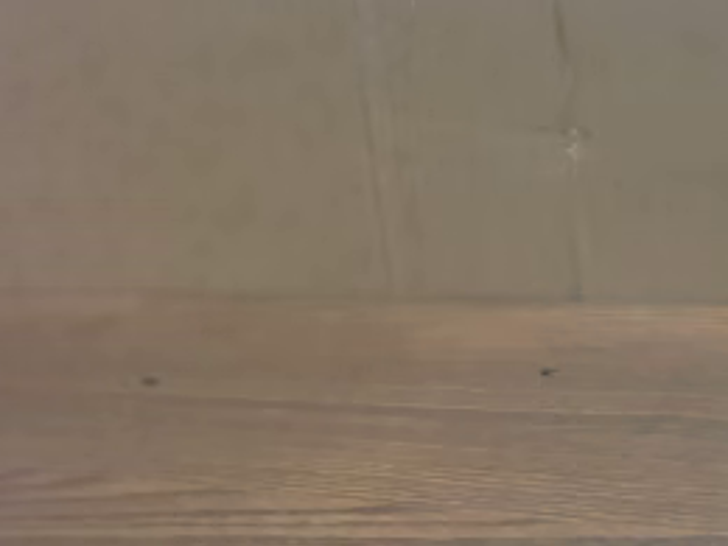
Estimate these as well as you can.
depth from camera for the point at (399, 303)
About 70.1cm
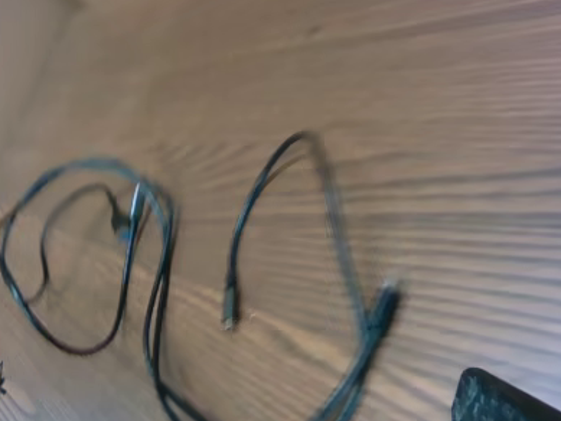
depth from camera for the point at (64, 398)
About 39.0cm
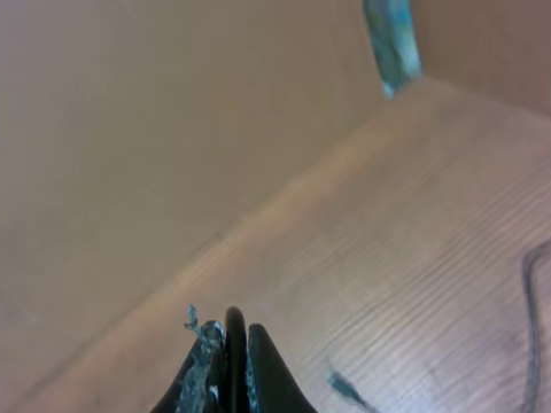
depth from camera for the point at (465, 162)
About 52.4cm
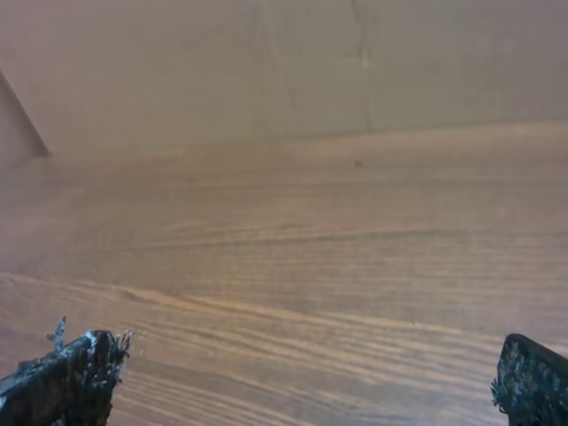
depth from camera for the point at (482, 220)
About 35.9cm
